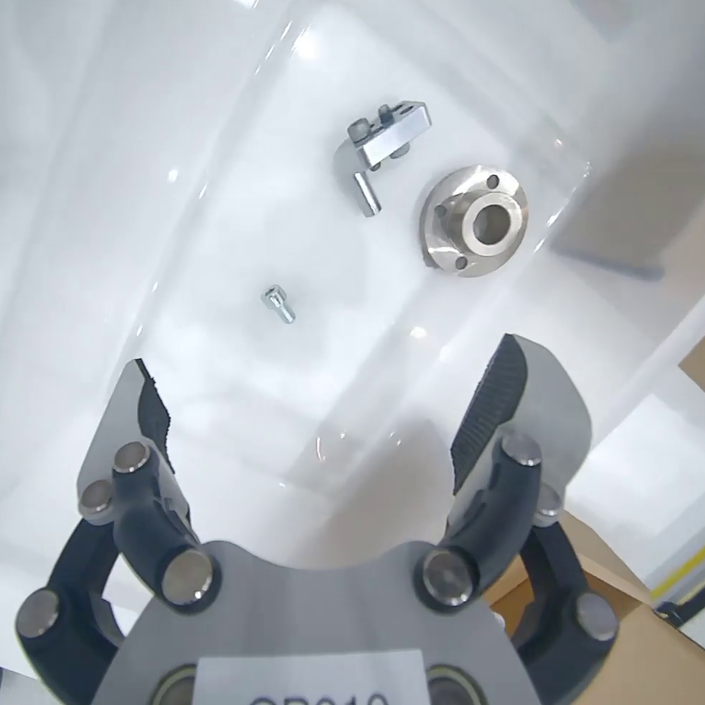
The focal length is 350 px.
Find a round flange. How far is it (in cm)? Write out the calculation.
Position in the image: (474, 214)
Opposite edges: (474, 166), (474, 276)
Apparent span = 276 − 166 = 110 px
Actual span ≈ 5.9 cm
Distance from the camera = focal length × actual span / apparent span = 350 × 5.9 / 110 = 18.8 cm
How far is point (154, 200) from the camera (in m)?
0.173
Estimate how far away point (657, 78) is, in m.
0.166
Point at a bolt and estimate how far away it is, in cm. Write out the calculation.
Position in the image: (275, 299)
Opposite edges: (266, 289), (295, 318)
Apparent span = √((295 − 266)² + (318 − 289)²) = 41 px
Actual span ≈ 2.3 cm
Distance from the camera = focal length × actual span / apparent span = 350 × 2.3 / 41 = 19.6 cm
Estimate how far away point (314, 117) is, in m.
0.168
